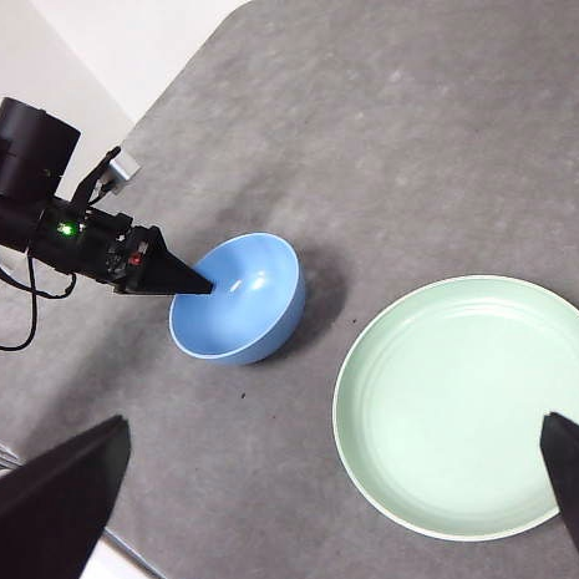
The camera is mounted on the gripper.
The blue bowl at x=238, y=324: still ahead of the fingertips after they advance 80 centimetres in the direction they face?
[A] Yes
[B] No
[B] No
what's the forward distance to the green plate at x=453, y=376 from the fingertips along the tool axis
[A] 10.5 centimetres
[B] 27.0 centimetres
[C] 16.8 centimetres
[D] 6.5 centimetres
[B] 27.0 centimetres
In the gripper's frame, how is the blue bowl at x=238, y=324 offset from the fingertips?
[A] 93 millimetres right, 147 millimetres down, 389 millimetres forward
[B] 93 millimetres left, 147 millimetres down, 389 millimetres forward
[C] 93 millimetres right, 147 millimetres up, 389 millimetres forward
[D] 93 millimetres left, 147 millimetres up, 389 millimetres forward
[B] 93 millimetres left, 147 millimetres down, 389 millimetres forward
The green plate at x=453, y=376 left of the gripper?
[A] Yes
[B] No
[B] No
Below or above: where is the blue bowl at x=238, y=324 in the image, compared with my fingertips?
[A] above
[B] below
[A] above
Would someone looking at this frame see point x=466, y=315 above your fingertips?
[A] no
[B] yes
[B] yes
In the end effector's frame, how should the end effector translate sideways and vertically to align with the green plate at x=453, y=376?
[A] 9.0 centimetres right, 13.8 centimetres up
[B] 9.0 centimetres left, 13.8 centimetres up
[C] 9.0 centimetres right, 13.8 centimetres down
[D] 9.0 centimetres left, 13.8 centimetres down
[C] 9.0 centimetres right, 13.8 centimetres down
